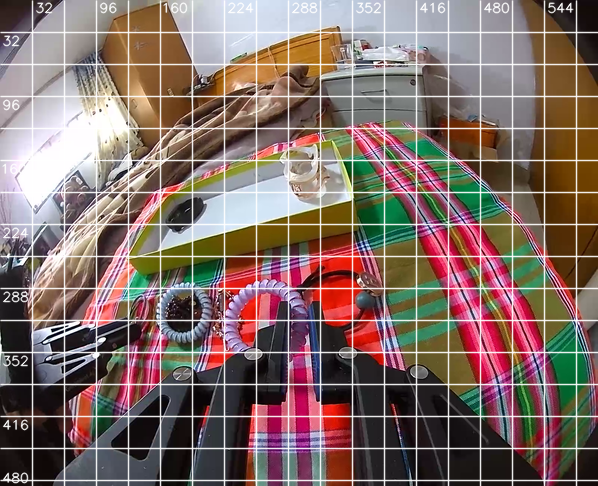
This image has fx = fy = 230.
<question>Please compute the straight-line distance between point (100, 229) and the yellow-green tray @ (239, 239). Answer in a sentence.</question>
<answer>As the crow flies, point (100, 229) to the yellow-green tray @ (239, 239) is 727mm.</answer>
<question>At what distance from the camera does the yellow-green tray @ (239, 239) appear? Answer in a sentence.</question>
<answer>Relative to the camera, the yellow-green tray @ (239, 239) sits at a depth of 205mm.</answer>
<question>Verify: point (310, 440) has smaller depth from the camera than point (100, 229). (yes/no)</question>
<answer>Yes.</answer>
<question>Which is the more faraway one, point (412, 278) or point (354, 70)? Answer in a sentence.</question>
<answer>As for point (412, 278) and point (354, 70), the farther away is point (354, 70).</answer>
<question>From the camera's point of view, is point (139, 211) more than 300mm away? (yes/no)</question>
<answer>Yes.</answer>
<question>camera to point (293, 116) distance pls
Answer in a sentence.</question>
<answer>Point (293, 116) sits 713mm from the camera.</answer>
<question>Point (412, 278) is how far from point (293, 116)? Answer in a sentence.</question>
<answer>Measured point to point, point (293, 116) and point (412, 278) are 754mm apart.</answer>
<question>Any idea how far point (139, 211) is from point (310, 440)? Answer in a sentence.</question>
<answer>Between point (139, 211) and point (310, 440), the distance is 619mm.</answer>
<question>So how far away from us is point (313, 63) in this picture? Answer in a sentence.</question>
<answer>Seen from the camera, point (313, 63) lies at a depth of 972mm.</answer>
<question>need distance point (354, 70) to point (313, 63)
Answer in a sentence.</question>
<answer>The estimated distance from point (313, 63) to point (354, 70) is 502mm.</answer>
